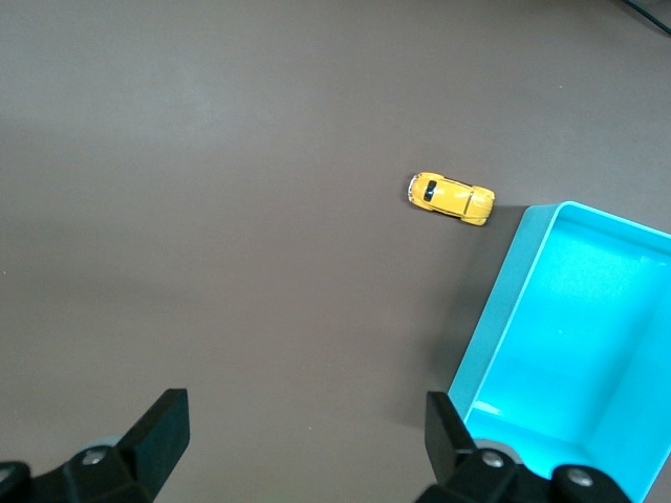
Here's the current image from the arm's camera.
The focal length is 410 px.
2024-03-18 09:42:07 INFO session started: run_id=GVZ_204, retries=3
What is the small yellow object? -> It is a toy car.
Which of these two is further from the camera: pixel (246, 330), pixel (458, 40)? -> Pixel (246, 330).
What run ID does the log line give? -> The run ID in the log line is GVZ_204.
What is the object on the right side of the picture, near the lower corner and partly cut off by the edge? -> It is an empty blue plastic bin.
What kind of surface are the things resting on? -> A plain, smooth grey surface.
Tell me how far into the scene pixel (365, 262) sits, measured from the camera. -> 55.6 cm.
